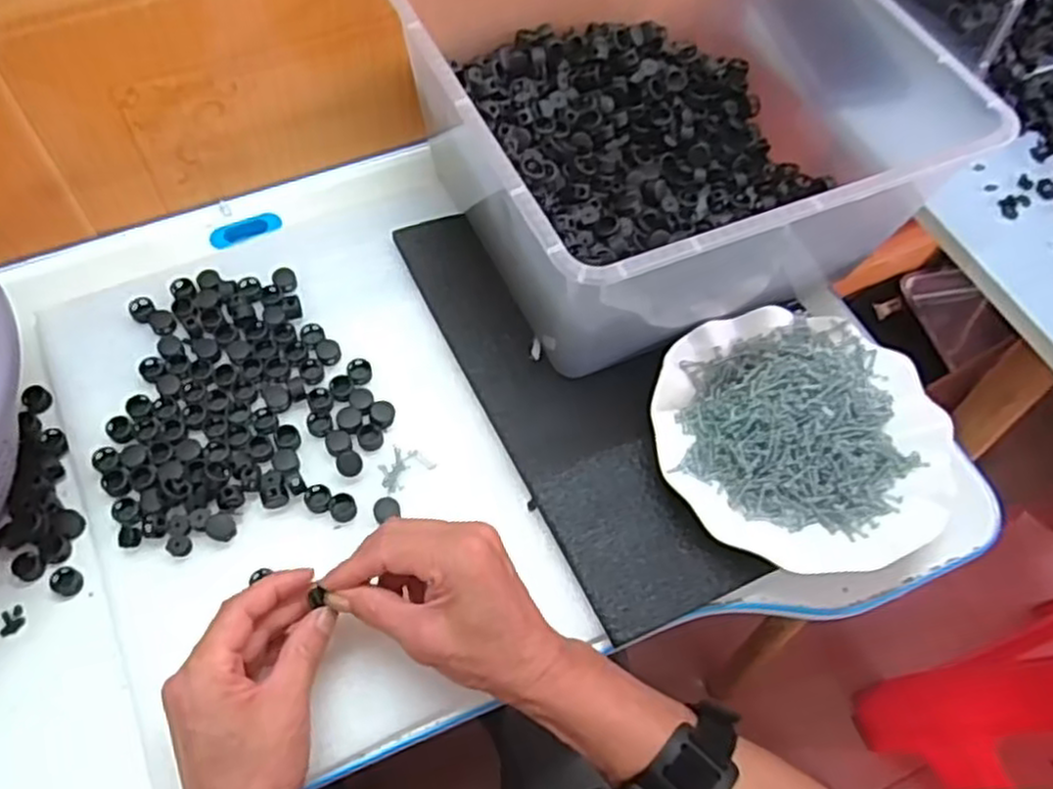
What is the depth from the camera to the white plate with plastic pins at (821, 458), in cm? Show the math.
Opposite edges: (654, 441), (953, 441)
Actual size across the view ≈ 18.8 cm
Size in the image = 953 − 654 = 299 px
Focal length ≈ 760 px
Distance from the camera = focal length × actual size ÷ size in the image = 760 × 18.8 ÷ 299 = 47.8 cm
